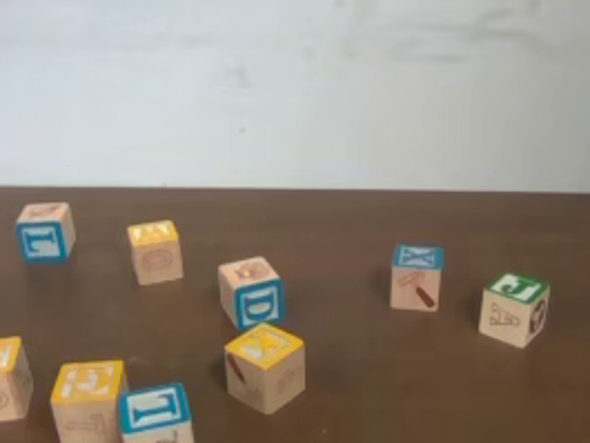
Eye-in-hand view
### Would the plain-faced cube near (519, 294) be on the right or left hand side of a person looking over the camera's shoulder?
right

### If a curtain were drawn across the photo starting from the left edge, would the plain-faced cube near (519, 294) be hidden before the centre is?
no

